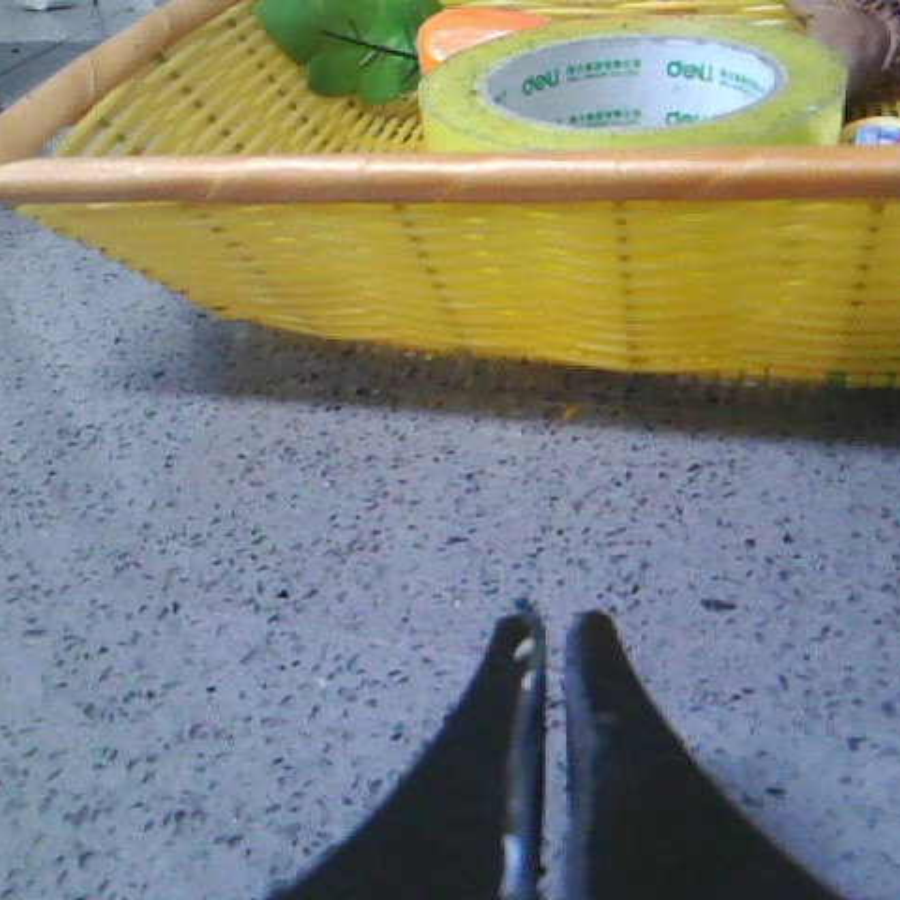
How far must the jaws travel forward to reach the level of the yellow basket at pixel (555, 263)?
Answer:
~97 mm
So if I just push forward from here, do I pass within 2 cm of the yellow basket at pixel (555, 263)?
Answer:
no
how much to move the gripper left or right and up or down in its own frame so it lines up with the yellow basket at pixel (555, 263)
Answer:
right 3 mm, then up 36 mm
